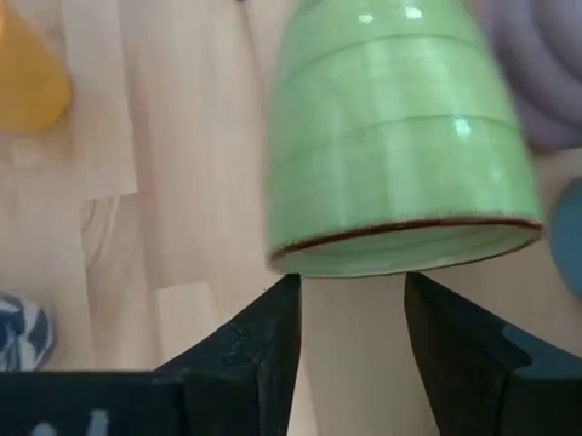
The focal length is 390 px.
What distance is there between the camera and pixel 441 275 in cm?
18.2

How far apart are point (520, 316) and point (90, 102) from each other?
346mm

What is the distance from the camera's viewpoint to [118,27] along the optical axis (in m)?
0.346

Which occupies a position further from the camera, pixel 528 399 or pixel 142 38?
pixel 142 38

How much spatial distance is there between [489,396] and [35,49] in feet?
1.093

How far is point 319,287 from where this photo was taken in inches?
7.03

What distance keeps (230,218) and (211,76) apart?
12.3 centimetres

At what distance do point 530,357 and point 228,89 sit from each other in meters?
0.325

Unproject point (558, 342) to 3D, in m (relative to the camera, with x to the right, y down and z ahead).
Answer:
(0.130, 0.060, 0.181)

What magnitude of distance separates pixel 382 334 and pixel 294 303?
4.06 inches

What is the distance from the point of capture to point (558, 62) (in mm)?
139

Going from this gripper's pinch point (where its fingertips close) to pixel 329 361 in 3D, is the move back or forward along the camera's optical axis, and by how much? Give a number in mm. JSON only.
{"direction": "forward", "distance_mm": 66}

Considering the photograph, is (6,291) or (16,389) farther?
(6,291)

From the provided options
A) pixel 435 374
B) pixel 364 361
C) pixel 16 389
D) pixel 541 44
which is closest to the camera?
pixel 16 389

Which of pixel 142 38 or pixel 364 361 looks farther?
pixel 142 38

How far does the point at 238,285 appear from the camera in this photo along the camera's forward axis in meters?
0.323

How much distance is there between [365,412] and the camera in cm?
17.2

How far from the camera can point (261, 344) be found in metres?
0.067

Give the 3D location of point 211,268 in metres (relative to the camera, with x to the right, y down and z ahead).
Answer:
(-0.063, 0.040, 0.324)

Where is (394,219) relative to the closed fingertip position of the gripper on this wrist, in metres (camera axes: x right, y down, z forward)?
(0.006, -0.019, -0.013)

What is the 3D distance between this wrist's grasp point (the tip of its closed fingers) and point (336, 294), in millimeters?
72

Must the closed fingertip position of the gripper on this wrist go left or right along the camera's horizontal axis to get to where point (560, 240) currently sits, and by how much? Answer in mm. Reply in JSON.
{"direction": "right", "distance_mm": 111}

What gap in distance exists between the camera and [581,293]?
6.97 inches

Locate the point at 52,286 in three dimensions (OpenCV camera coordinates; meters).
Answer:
(-0.183, 0.053, 0.318)

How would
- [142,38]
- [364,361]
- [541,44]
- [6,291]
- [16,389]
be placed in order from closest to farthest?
[16,389]
[541,44]
[364,361]
[6,291]
[142,38]

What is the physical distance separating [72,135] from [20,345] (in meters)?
0.165

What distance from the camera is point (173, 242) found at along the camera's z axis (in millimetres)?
325
